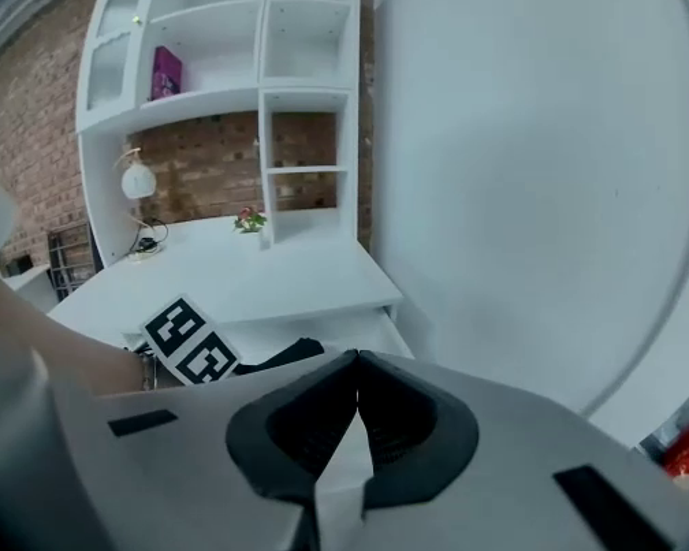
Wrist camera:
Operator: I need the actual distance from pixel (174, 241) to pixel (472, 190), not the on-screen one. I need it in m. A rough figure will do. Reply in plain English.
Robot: The distance of pixel (174, 241) from pixel (472, 190) is about 1.03 m.
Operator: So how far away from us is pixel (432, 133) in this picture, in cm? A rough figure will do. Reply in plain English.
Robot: The range from the camera to pixel (432, 133) is 44 cm.
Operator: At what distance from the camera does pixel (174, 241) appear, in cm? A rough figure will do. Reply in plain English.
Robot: Pixel (174, 241) has a depth from the camera of 71 cm.
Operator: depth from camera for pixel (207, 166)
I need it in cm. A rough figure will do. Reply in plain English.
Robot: Measured from the camera, pixel (207, 166) is 73 cm away.
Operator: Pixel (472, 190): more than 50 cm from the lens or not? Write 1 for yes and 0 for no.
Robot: 0
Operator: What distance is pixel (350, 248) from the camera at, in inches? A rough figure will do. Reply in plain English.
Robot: Pixel (350, 248) sits 25 in from the camera.
